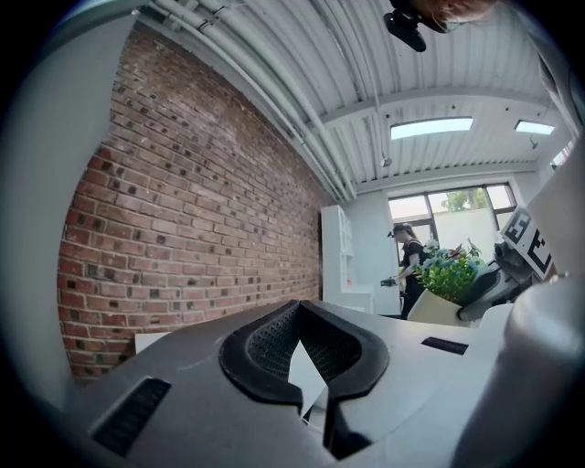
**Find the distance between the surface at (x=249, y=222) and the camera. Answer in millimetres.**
approximately 917 millimetres

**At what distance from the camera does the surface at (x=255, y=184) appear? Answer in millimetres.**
approximately 995 millimetres

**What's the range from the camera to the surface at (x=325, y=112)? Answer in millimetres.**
approximately 1402 millimetres

